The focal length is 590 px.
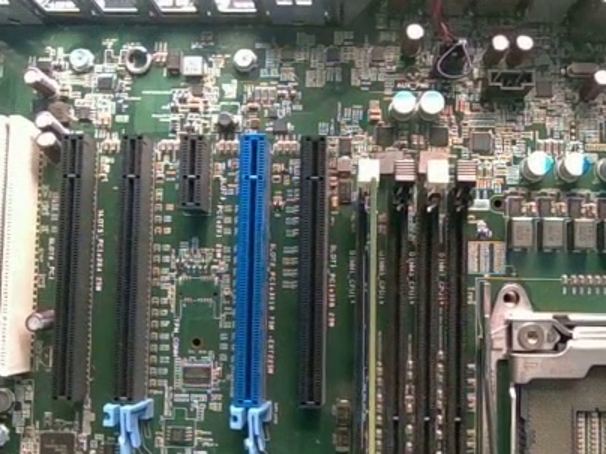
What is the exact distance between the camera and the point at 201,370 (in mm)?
202

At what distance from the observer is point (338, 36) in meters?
0.214

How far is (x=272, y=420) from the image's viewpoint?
0.649 ft

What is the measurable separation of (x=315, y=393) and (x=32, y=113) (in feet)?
0.462

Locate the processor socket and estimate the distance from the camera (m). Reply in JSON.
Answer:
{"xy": [599, 423], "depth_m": 0.186}

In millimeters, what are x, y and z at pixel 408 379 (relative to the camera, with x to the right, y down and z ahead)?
(36, 51, 194)

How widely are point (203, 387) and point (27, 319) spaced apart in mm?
62

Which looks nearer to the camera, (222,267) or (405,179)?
(405,179)

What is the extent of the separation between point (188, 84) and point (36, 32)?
0.194 ft

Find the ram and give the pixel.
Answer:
(366, 348)

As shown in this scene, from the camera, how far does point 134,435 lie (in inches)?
7.44

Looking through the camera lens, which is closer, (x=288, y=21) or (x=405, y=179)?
(x=405, y=179)

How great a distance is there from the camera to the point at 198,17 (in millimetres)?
214

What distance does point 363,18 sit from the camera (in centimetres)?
21.4

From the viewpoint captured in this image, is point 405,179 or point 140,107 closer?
point 405,179

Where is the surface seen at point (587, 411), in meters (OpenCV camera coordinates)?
(0.095, 0.061, 0.187)

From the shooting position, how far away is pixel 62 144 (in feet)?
0.681

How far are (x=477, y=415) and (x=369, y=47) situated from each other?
133 mm

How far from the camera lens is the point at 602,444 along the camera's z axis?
185 mm
